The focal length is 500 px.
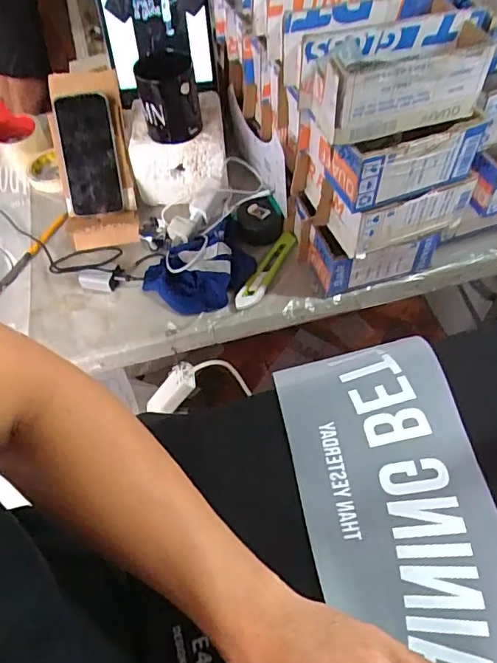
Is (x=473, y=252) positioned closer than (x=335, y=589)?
No

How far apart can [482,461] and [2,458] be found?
0.372m

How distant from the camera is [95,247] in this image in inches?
30.51

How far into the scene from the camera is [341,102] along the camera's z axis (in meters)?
0.457

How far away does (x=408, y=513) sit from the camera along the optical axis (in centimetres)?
39.6

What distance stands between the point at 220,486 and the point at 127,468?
0.362 feet

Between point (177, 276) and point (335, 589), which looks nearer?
point (335, 589)

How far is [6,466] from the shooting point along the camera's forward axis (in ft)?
1.040

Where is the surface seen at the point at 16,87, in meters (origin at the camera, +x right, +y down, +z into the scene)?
(-0.772, -0.811, 1.657)

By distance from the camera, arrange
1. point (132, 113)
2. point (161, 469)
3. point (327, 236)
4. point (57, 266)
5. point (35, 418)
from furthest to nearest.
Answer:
point (132, 113), point (57, 266), point (327, 236), point (161, 469), point (35, 418)

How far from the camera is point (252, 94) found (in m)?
0.747

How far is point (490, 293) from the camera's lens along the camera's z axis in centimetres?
98.7

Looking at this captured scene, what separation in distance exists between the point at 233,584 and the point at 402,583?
13.6 centimetres

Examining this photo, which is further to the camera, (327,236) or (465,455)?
(327,236)

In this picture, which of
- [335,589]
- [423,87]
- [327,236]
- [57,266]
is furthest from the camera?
[57,266]

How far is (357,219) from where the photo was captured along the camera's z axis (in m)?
0.572

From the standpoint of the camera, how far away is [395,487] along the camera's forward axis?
0.409m

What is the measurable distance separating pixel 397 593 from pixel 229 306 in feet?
1.384

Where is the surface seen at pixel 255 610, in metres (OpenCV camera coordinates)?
(0.004, 0.175, 0.311)

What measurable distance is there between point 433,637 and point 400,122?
44.6 cm

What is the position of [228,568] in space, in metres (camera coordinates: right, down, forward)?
(-0.013, 0.153, 0.321)

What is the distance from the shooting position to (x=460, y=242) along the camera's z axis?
2.485ft

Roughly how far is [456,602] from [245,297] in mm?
435
